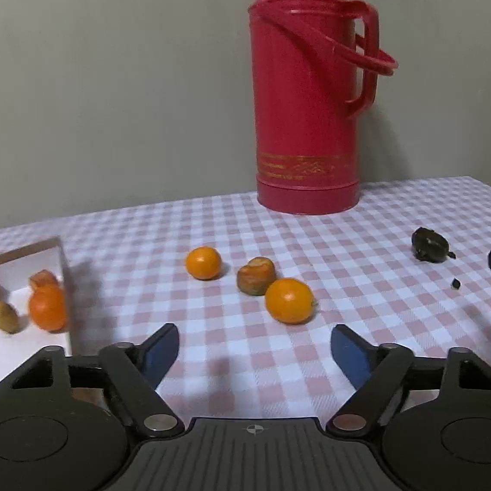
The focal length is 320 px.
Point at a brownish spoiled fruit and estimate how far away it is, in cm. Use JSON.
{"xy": [256, 275], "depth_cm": 26.6}
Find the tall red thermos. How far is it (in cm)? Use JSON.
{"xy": [307, 97], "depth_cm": 35.7}
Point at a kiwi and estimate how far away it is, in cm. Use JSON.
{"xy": [6, 317], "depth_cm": 21.3}
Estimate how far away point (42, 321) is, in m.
0.214
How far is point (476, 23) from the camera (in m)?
0.443
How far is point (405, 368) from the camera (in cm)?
8.4
